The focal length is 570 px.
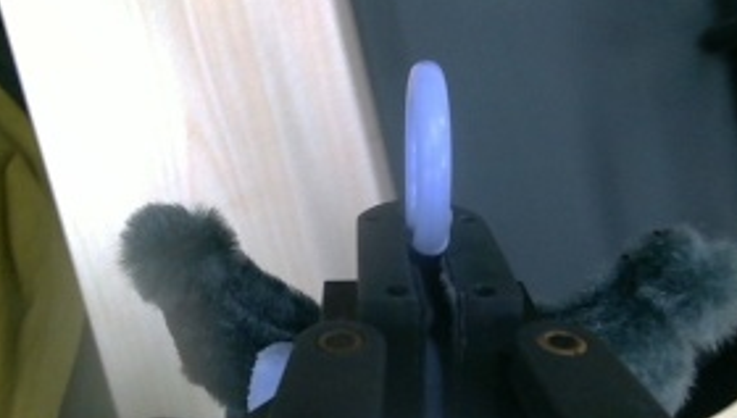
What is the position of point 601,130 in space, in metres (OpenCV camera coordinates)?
(0.100, -0.034, 0.245)

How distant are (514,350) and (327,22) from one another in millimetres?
205

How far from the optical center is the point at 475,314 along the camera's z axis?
0.262 feet

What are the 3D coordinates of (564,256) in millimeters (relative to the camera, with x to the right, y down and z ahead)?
(86, 21, 252)

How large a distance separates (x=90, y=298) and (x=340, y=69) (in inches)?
6.25

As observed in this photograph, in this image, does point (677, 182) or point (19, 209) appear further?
point (19, 209)

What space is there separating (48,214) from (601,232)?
0.952ft

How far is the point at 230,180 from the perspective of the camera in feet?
0.846

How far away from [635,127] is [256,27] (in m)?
0.169

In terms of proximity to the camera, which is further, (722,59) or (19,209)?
(19,209)

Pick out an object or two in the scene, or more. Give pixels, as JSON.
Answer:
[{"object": "ring", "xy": [430, 151]}, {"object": "furry ear", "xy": [196, 282]}]

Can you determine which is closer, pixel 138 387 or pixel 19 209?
pixel 138 387

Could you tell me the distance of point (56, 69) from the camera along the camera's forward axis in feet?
0.845

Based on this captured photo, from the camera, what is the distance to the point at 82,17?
0.834ft

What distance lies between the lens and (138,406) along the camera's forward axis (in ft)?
0.894

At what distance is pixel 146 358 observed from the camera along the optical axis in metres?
0.270

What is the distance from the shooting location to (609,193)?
24.8 cm

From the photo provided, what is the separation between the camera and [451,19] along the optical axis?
0.802 feet
